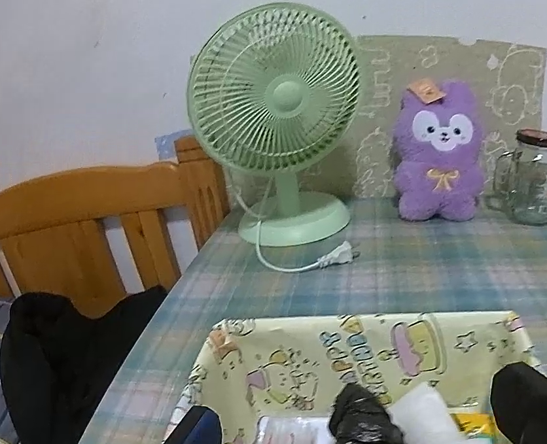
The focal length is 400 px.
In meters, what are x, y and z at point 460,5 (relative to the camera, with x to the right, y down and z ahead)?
(0.268, -0.367, 0.534)

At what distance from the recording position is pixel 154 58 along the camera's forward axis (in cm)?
67.5

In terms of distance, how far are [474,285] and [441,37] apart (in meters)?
0.41

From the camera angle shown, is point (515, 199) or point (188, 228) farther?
point (188, 228)

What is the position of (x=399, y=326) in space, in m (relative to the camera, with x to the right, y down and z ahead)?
(0.076, 0.063, 0.230)

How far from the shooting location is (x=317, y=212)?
2.005 ft

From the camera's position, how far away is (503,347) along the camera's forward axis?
21.2cm

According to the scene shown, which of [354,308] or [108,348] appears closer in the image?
[354,308]

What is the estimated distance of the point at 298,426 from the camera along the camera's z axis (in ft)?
0.87

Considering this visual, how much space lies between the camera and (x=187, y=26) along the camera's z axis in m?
0.64

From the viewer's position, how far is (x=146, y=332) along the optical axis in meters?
0.43

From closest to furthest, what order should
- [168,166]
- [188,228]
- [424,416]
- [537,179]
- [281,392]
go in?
1. [424,416]
2. [281,392]
3. [537,179]
4. [168,166]
5. [188,228]

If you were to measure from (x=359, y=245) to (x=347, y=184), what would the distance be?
0.19 meters

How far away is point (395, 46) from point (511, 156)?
255 millimetres

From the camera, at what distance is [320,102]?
1.548 ft

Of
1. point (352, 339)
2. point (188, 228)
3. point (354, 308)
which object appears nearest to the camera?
point (352, 339)

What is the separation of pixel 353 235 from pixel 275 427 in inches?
13.65

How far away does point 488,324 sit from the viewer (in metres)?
0.22

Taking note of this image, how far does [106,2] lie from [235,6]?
269 mm

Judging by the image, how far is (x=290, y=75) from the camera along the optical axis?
1.467 ft

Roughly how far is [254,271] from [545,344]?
0.35 m

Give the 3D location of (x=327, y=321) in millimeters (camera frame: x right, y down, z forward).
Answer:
(32, 61, 239)
